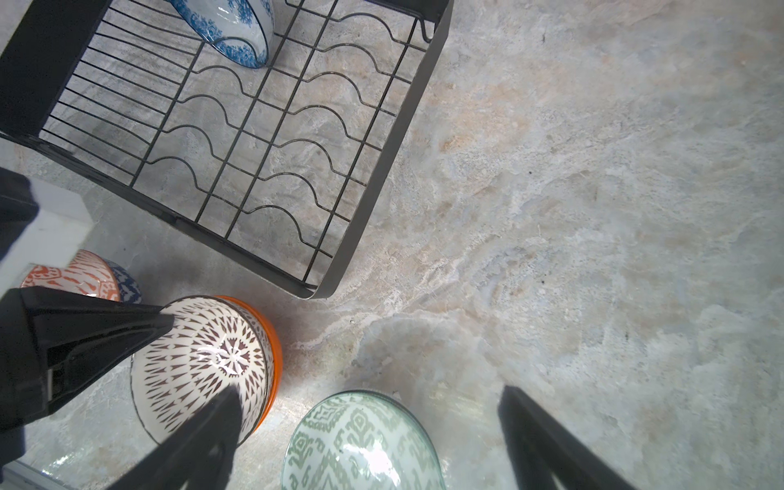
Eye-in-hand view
[request] Can you see if the black dish rack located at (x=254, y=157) is left of the fingertips? Answer in JSON.
[reply] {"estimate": true}
[request] Teleop question: on the wrist feed, do I drive up or down to aim at the blue-white floral bowl located at (x=235, y=24)? Answer in JSON.
[reply] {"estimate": "up"}
[request] How much more forward travel do the fingers need to be level with the blue-white floral bowl located at (x=235, y=24)? (in cm) Answer in JSON.
[reply] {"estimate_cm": 30.7}
[request] The blue-white floral bowl located at (x=235, y=24), left or right of the fingertips, and how much? (in cm) Answer in JSON. Positive means right.
[reply] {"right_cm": -14.3}
